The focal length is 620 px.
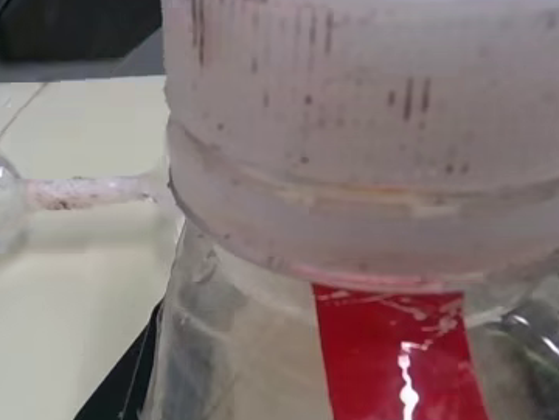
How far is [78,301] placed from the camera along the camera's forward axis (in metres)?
0.30

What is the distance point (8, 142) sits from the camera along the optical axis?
1.576 ft

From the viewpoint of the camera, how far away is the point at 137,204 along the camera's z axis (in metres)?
0.38

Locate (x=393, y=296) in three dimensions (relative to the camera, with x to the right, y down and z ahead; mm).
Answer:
(11, 8, 59)

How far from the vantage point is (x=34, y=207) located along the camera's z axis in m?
0.32

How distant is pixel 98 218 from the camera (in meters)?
0.37

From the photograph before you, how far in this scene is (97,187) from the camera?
0.31 meters

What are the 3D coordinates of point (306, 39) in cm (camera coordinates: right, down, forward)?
(0.2, -1.5, 5.6)

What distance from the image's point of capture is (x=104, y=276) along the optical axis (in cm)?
31.9

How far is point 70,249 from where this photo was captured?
341 millimetres

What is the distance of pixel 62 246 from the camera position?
1.130 feet

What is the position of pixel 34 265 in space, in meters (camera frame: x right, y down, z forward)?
(-0.132, 0.030, 0.330)
